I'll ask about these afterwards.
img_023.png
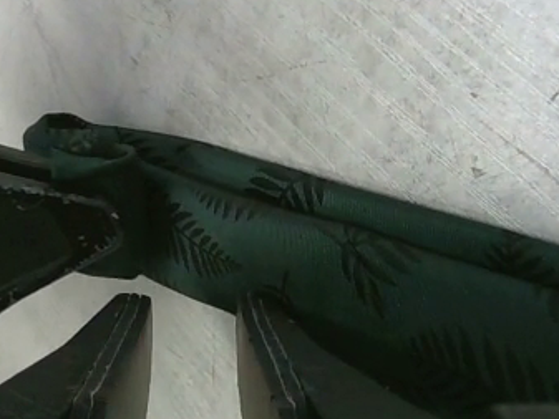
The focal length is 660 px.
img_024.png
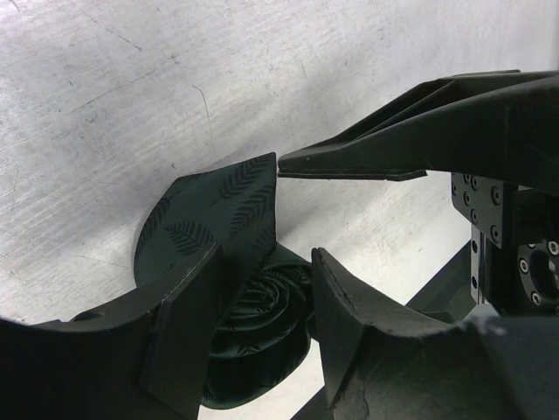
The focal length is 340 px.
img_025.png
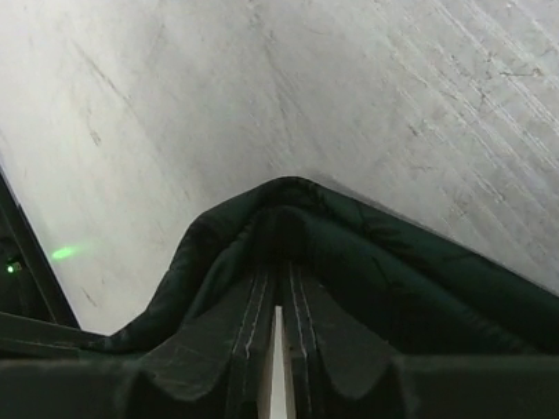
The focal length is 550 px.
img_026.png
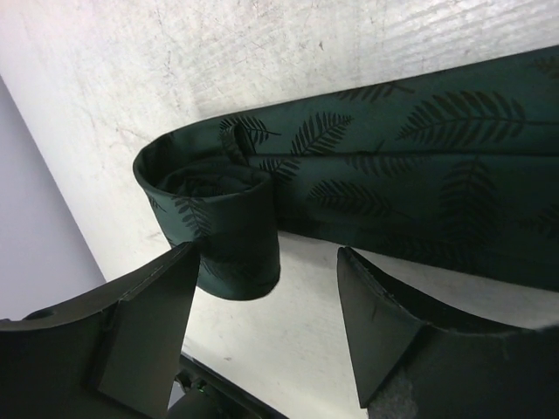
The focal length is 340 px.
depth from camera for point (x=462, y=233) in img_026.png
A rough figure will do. 0.11 m
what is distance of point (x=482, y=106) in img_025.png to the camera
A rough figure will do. 0.11 m
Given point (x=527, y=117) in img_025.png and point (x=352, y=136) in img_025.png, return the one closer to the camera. point (x=527, y=117) in img_025.png
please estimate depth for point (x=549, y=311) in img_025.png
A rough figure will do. 0.11 m
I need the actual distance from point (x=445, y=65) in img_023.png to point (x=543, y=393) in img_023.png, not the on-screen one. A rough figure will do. 0.06 m
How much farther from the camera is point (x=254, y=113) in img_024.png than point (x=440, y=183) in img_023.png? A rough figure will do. 0.08 m
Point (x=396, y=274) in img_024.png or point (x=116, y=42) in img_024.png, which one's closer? point (x=116, y=42) in img_024.png
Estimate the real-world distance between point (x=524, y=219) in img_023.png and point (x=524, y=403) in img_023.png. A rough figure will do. 0.03 m
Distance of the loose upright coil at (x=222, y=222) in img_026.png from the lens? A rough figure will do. 0.14 m
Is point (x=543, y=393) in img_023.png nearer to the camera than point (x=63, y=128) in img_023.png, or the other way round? point (x=543, y=393) in img_023.png
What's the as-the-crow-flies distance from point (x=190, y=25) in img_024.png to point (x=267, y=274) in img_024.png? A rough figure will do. 0.13 m
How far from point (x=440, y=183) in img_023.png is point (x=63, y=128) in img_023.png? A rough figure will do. 0.10 m
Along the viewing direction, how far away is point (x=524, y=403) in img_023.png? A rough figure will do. 0.11 m
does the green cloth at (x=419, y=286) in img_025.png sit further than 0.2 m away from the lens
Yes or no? no
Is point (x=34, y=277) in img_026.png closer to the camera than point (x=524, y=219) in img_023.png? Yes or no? no
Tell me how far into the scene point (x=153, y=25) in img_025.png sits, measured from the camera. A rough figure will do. 0.19 m
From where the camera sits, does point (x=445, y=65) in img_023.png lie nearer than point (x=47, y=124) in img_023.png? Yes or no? yes
